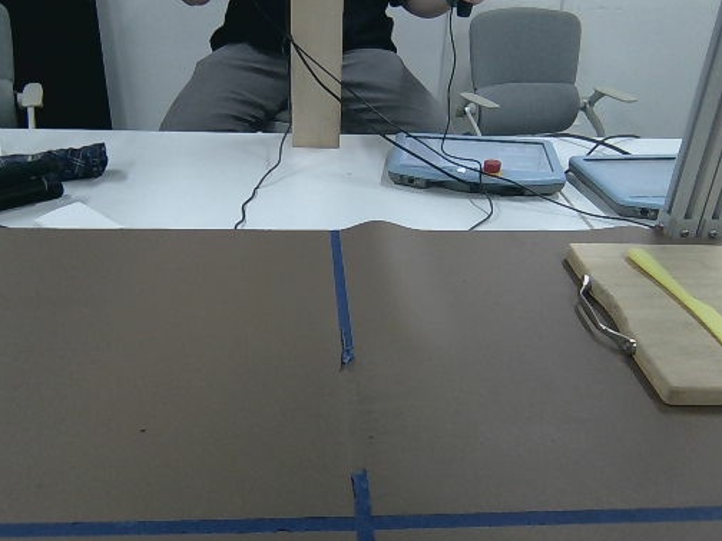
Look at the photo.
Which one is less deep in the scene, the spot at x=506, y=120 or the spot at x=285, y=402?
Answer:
The spot at x=285, y=402, I think.
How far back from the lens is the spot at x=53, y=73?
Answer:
The depth is 88.8 inches.
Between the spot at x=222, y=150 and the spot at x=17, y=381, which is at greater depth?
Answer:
It would be the spot at x=222, y=150.
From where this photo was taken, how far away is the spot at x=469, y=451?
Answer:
The depth is 17.4 inches.
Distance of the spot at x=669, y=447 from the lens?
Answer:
It's about 17.9 inches away.
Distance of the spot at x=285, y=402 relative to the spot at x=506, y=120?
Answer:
Roughly 80.2 inches.
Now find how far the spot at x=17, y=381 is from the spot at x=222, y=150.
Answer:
Looks like 33.1 inches.
